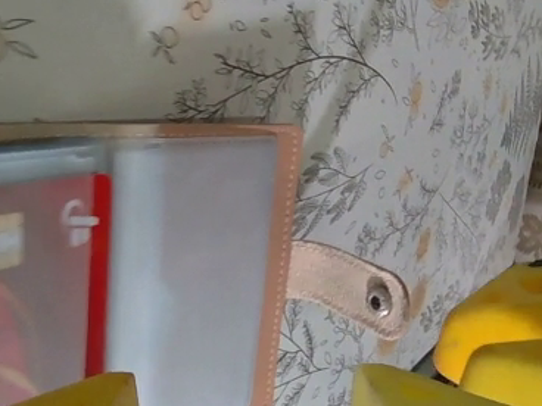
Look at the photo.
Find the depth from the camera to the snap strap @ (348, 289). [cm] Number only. 19.2
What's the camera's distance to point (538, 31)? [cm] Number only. 51.8
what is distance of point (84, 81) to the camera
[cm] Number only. 13.1
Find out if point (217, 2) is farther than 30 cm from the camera no
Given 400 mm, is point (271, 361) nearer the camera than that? yes
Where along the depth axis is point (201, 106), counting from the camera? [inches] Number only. 6.6
